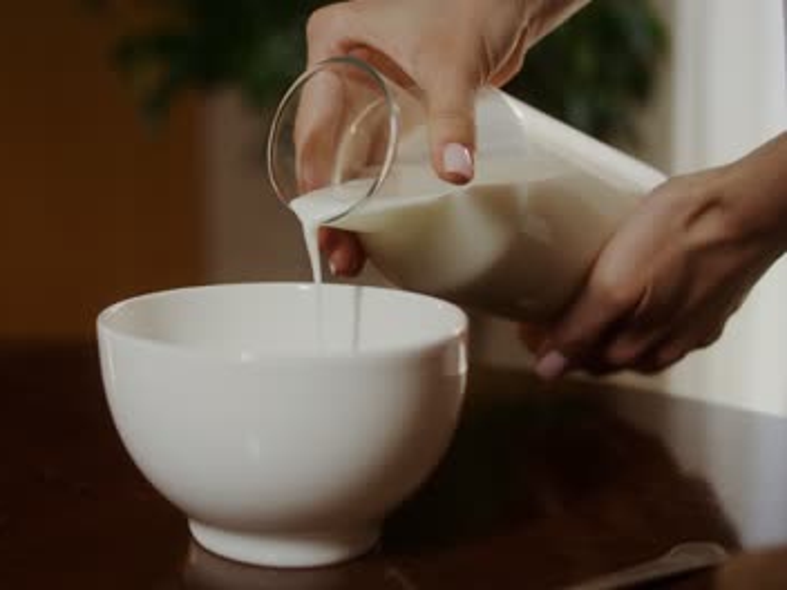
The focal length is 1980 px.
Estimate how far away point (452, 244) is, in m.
0.92
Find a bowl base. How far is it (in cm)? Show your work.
Position in the image: (285, 546)
Opposite edges: (195, 539), (372, 546)
Size in pixels = √((372 − 195)² + (546 − 539)²) = 177 px
Physical size ≈ 6.8 cm
Depth = focal length × physical size ÷ size in pixels = 1980 × 6.8 ÷ 177 = 76.1 cm
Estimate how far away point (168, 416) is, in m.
0.74
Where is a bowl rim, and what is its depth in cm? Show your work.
Position in the image: (276, 354)
Opposite edges: (97, 322), (468, 327)
Size in pixels = √((468 − 97)² + (327 − 322)²) = 371 px
Physical size ≈ 14.7 cm
Depth = focal length × physical size ÷ size in pixels = 1980 × 14.7 ÷ 371 = 78.5 cm
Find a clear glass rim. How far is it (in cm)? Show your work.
Position in the image: (390, 128)
Opposite edges: (285, 204), (376, 70)
Size in pixels = √((376 − 285)² + (204 − 70)²) = 162 px
Physical size ≈ 7.0 cm
Depth = focal length × physical size ÷ size in pixels = 1980 × 7.0 ÷ 162 = 85.6 cm
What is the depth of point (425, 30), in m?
0.97
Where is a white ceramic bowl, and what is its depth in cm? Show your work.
Position in the image: (285, 410)
Opposite edges: (110, 401), (454, 414)
Size in pixels = √((454 − 110)² + (414 − 401)²) = 344 px
Physical size ≈ 13.0 cm
Depth = focal length × physical size ÷ size in pixels = 1980 × 13.0 ÷ 344 = 74.8 cm
